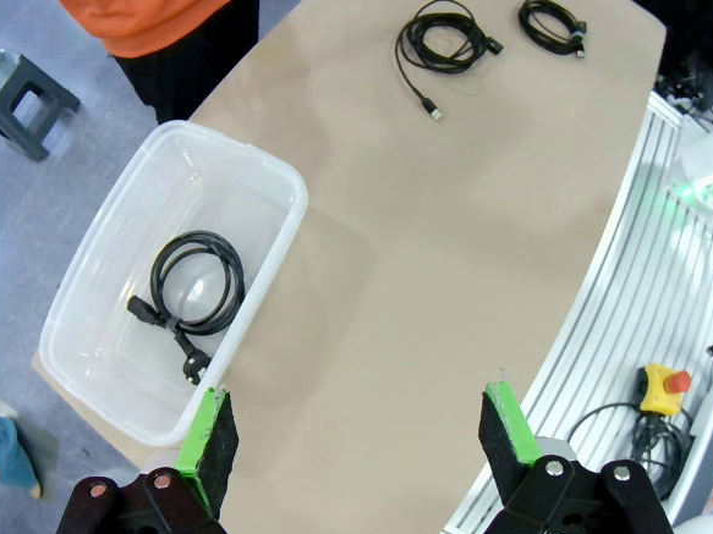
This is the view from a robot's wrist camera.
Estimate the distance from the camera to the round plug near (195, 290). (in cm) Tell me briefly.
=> 54.0 centimetres.
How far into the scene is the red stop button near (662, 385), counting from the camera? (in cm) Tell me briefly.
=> 60.9 centimetres, roughly.
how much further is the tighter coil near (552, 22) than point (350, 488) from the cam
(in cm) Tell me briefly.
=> Something like 17.4 centimetres.
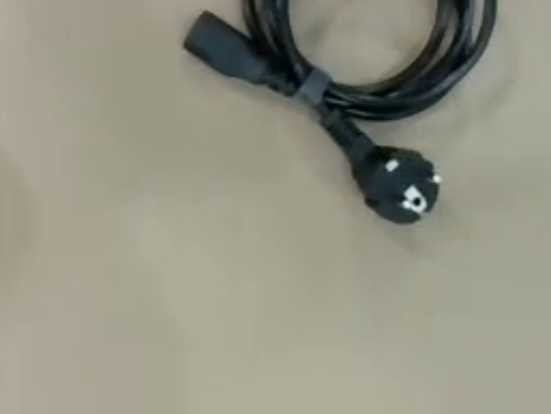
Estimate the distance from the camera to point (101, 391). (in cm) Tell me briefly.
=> 38.5 centimetres.
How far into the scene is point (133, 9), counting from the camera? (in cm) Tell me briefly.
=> 40.5 centimetres, roughly.
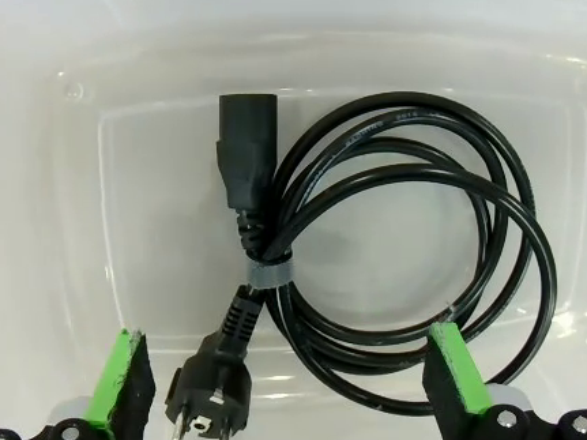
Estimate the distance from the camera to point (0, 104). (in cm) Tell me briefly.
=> 16.7 centimetres.
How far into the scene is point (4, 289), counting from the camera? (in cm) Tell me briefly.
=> 16.9 centimetres, roughly.
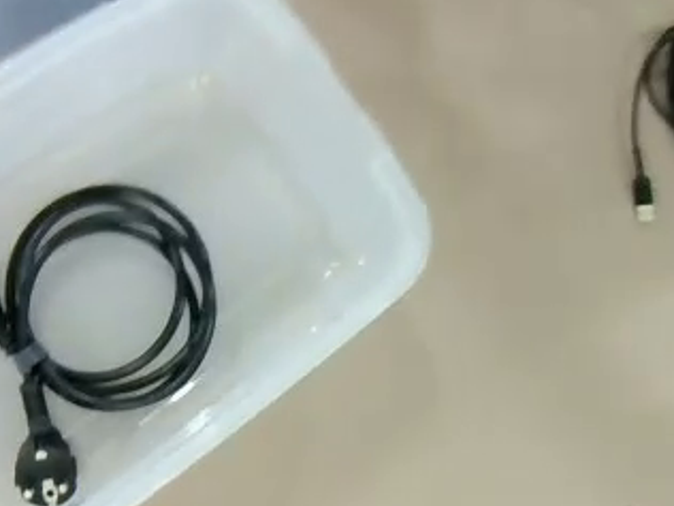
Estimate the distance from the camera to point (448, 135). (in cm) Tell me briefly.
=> 54.4 centimetres.
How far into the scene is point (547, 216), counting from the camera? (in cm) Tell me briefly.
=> 55.2 centimetres, roughly.
